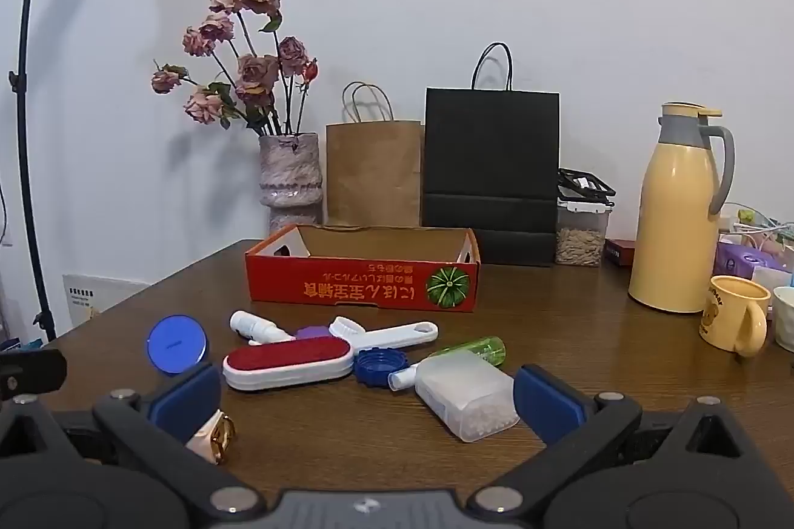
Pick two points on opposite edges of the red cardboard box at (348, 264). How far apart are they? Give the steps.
Actual span ~ 32.3 cm
Endpoints: (245, 261), (478, 270)
Span in pixels = sqrt((478 - 245)**2 + (270 - 261)**2) = 233 px
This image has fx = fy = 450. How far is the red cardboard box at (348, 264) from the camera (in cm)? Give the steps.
Distance from the camera = focal length * actual span / span in pixels = 450 * 32.3 / 233 = 62.4 cm
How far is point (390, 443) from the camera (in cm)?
33.9
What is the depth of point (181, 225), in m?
1.107
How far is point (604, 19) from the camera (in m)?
0.748
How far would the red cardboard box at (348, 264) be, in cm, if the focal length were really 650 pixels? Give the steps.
Distance from the camera = focal length * actual span / span in pixels = 650 * 32.3 / 233 = 90.1 cm
